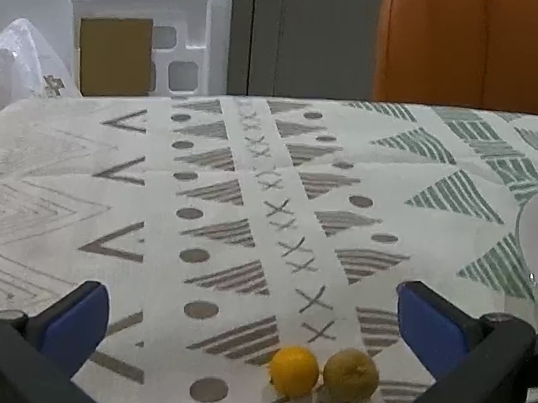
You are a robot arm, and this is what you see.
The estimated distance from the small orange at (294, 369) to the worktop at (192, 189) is 176 mm.
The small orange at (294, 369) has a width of 24 mm.
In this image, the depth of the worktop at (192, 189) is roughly 371 mm.
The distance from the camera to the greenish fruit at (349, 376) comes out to 224 mm.
